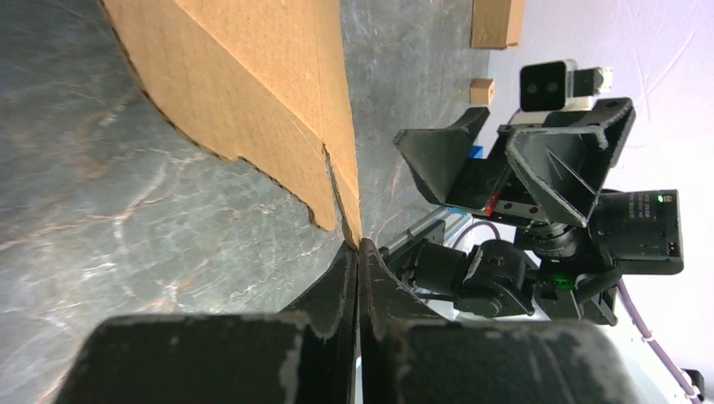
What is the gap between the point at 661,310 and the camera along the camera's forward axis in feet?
2.014

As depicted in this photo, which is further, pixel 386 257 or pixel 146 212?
pixel 386 257

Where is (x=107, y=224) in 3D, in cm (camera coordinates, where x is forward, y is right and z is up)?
(16.2, -11.5, -1.0)

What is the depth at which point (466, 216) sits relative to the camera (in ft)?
2.273

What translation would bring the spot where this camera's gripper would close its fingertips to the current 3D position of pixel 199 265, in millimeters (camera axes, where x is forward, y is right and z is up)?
(60, -92, -17)

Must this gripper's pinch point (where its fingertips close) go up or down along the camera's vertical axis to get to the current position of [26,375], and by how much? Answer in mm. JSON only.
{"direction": "down", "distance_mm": 52}

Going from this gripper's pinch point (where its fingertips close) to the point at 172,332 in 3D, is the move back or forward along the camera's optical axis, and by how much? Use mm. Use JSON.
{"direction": "back", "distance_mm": 116}

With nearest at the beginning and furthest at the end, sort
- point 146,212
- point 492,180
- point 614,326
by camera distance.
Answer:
point 146,212
point 492,180
point 614,326

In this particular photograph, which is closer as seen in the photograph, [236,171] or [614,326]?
[236,171]

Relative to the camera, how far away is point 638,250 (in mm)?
284

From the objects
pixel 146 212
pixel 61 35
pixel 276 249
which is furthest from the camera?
pixel 276 249

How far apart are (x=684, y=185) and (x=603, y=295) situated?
35.5 cm

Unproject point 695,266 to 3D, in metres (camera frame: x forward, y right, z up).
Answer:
(0.574, 0.530, -0.101)

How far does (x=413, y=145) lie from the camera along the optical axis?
27.1 cm

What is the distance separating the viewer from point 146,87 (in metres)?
0.164

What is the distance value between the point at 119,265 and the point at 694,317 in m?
0.798

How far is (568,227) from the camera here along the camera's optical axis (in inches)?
12.37

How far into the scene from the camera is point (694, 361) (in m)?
0.610

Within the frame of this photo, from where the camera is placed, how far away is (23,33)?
127mm

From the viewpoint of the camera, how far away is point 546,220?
25.6 centimetres

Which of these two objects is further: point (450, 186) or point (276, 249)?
point (450, 186)

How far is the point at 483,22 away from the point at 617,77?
24.4 cm

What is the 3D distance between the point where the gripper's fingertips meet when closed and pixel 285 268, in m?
0.142

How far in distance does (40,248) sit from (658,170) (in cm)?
73.3

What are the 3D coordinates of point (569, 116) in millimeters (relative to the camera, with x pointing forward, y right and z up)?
(277, 158, 66)

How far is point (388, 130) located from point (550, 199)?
19.0 centimetres

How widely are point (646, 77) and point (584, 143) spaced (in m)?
0.447
